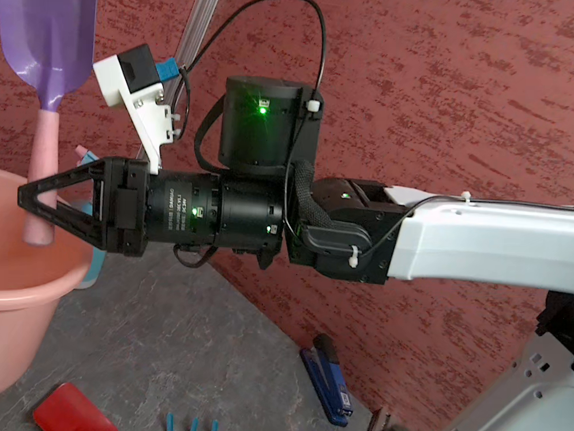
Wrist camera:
1. How far does pixel [385, 169] lie from the point of view of this shot? Spell it out.
seventy-seven centimetres
2. pixel [368, 352] or pixel [525, 52] nearer to camera
pixel [525, 52]
3. Please tell me the depth of pixel [430, 169] as seen from the camera. Spell it out.
seventy-five centimetres
4. Looking at this photo, what's the depth of pixel [19, 331]? Spell it out.
thirty-two centimetres
